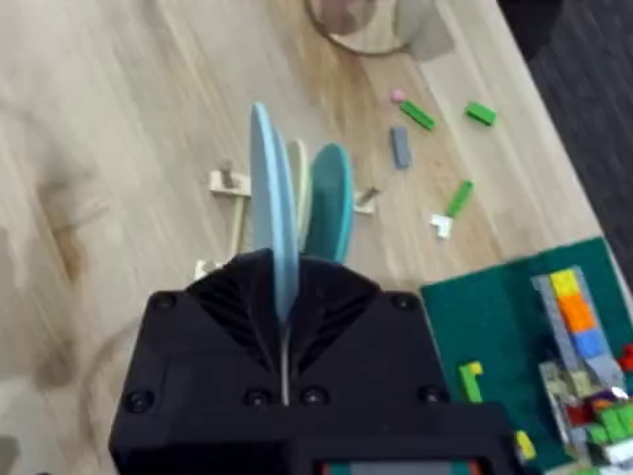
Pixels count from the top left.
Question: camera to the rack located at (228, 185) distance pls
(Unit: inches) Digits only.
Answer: 14.3

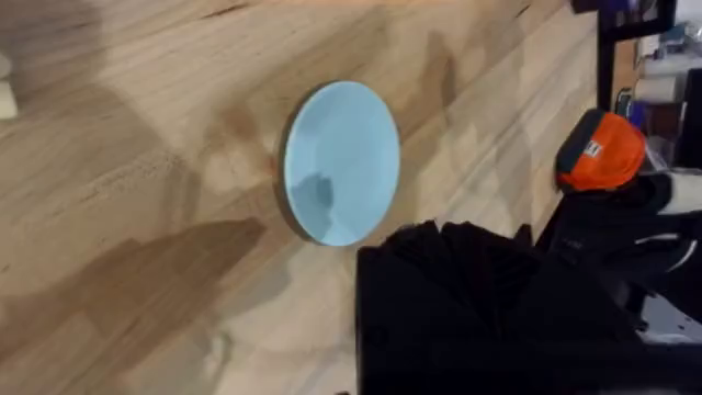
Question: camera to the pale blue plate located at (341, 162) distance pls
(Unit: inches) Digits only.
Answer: 10.9

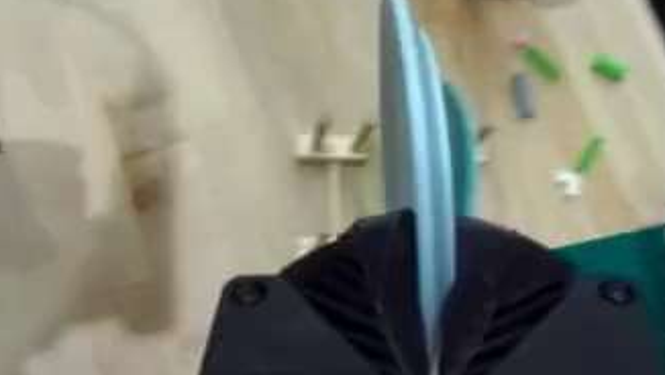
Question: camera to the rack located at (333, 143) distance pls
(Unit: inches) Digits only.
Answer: 19.6

